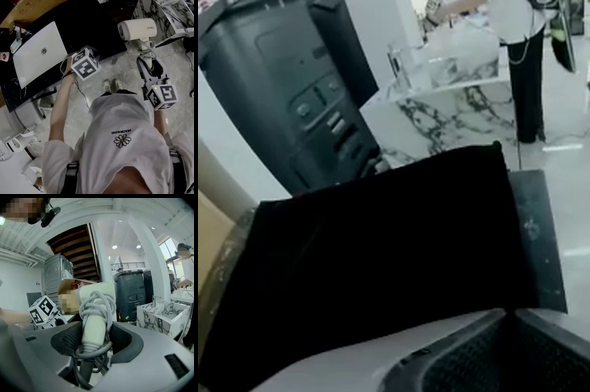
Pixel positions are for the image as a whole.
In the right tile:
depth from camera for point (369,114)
72.4 centimetres
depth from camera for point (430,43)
131.7 centimetres
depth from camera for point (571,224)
82.4 centimetres
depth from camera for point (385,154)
82.3 centimetres
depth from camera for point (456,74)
91.3 centimetres
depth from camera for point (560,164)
108.1 centimetres
